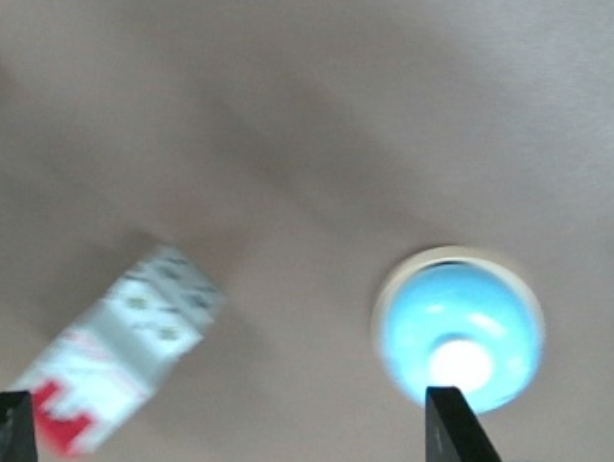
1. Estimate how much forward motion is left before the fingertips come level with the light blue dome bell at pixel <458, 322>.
Approximately 7.8 centimeters.
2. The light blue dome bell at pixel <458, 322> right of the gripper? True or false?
True.
